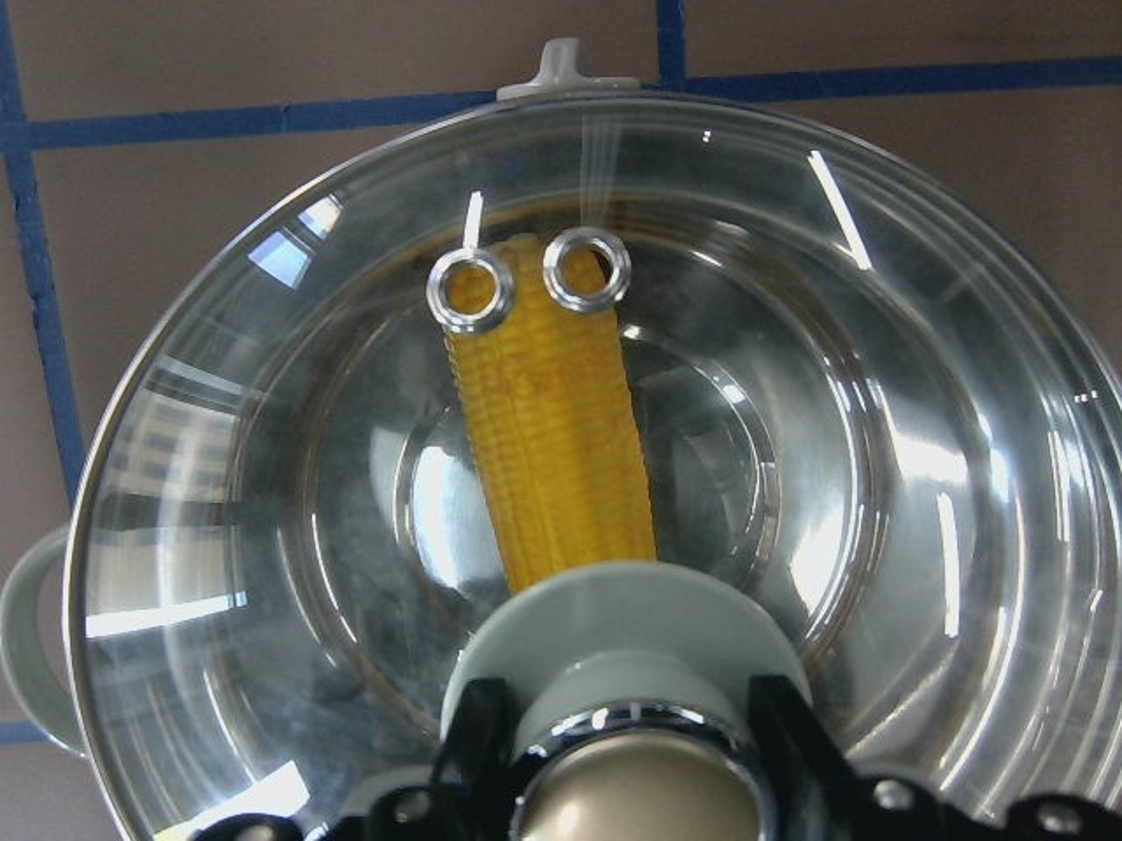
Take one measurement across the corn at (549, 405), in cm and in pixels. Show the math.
Actual size ≈ 4.8 cm
Edge pixels: (466, 426), (626, 387)
Apparent size = √((626 - 466)² + (426 - 387)²) = 165 px
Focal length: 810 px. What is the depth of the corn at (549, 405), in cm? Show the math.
Depth = focal length × actual size / apparent size = 810 × 4.8 / 165 = 23.6 cm
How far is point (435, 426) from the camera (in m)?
0.27
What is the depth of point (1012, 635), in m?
0.21
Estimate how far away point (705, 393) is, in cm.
28.2
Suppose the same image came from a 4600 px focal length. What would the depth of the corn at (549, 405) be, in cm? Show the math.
Depth = focal length × actual size / apparent size = 4600 × 4.8 / 165 = 133.8 cm
